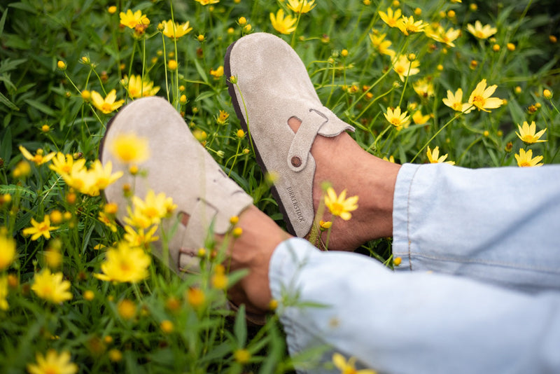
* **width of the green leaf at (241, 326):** 0.011m.
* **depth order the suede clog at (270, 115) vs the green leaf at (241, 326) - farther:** The suede clog.
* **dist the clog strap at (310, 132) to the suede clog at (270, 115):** 0.053m.
